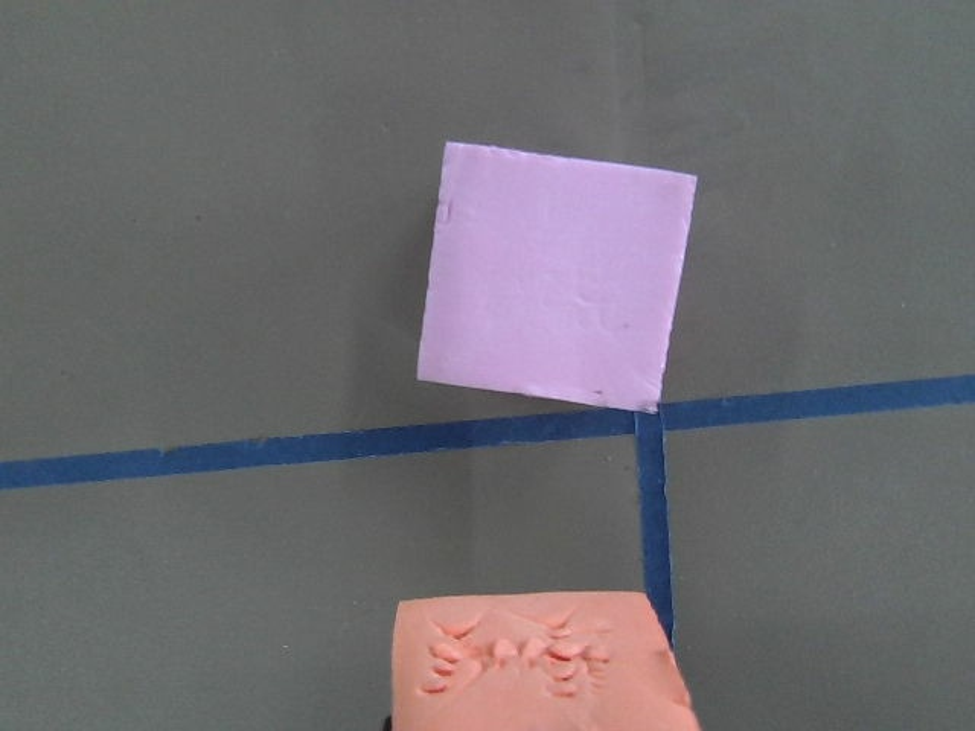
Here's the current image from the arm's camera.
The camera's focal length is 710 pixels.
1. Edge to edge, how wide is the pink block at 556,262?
The real-world width of the pink block at 556,262 is close to 2.4 inches.
